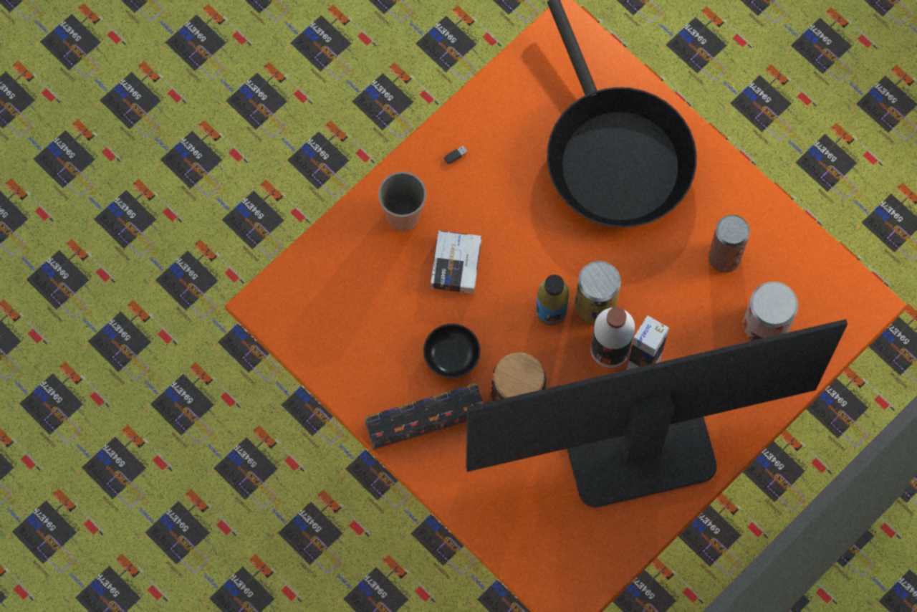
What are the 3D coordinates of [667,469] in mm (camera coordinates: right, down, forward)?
(324, 254, 4091)

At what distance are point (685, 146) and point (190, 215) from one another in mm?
1243

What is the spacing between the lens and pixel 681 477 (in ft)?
13.411

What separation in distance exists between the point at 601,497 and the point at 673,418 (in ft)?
0.587

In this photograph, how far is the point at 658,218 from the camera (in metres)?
4.181

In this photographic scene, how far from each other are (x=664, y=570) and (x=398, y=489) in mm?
517

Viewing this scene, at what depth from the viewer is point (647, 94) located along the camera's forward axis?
4248 millimetres

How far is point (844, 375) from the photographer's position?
501.3 cm

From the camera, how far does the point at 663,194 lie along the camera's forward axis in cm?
423.7

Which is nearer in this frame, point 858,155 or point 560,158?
point 560,158

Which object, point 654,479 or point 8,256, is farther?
point 8,256

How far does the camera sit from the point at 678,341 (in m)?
4.166

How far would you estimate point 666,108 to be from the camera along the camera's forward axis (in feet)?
13.928

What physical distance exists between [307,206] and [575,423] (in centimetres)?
135.9

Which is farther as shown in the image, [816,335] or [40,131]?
[40,131]

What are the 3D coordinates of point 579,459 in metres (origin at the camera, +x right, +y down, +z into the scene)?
(0.187, 0.238, 4.096)

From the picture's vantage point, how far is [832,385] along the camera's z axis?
500.6 cm

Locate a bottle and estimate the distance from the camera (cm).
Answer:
(612,337), 402.6 cm
